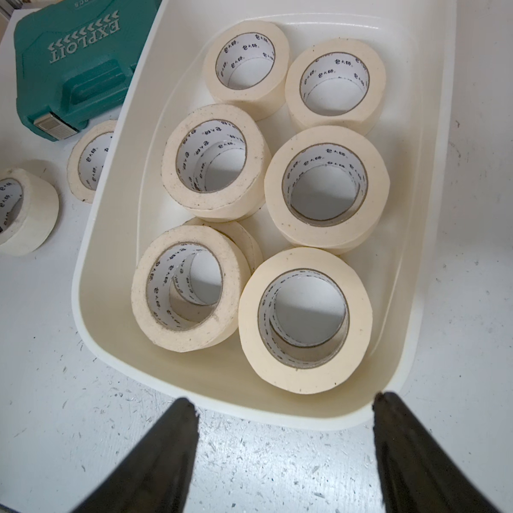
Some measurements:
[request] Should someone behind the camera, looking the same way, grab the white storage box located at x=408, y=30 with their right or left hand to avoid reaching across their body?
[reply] Right.
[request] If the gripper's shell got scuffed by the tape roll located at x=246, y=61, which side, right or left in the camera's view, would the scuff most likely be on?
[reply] Left.
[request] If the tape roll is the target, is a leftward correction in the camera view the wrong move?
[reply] No.
